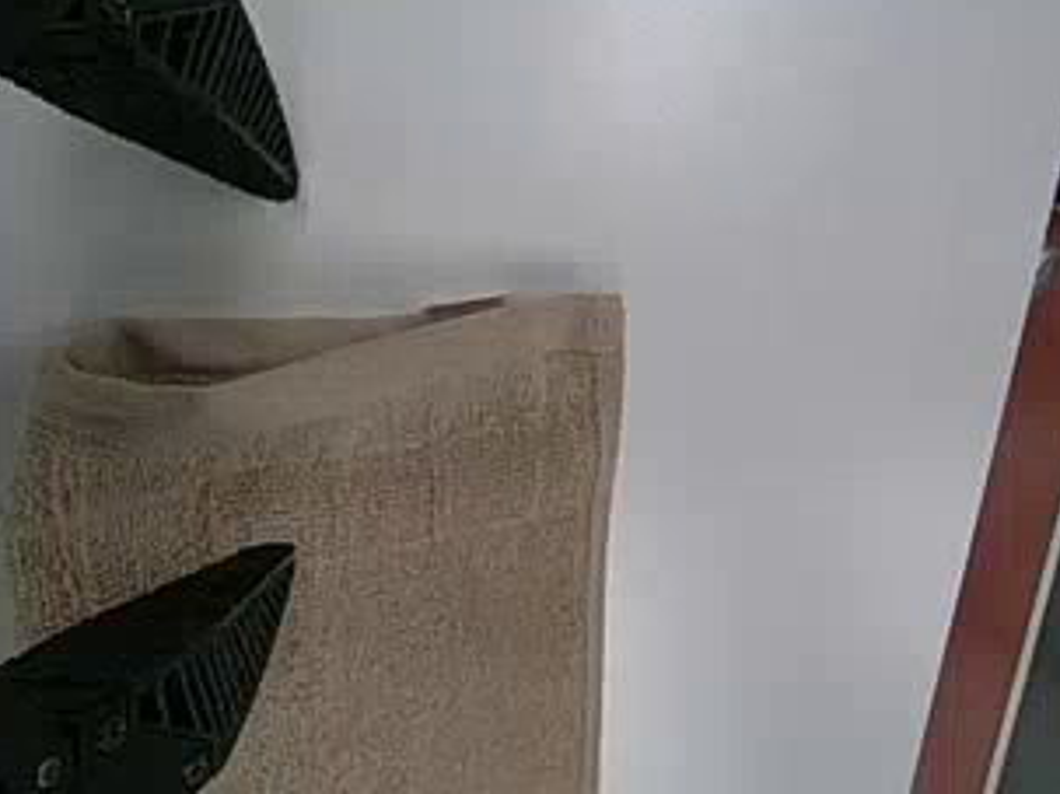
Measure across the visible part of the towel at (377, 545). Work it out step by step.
Actual size: about 16.6 cm
Edges: (5, 545), (603, 545)
Apparent size = 603 - 5 = 598 px
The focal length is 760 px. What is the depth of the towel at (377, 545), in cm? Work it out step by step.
Distance from the camera = focal length * actual size / apparent size = 760 * 16.6 / 598 = 21.1 cm
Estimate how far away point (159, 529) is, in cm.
18.2
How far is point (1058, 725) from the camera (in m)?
3.014
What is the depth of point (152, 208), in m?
0.172
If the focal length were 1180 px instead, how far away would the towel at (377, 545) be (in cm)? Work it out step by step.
Distance from the camera = focal length * actual size / apparent size = 1180 * 16.6 / 598 = 32.8 cm
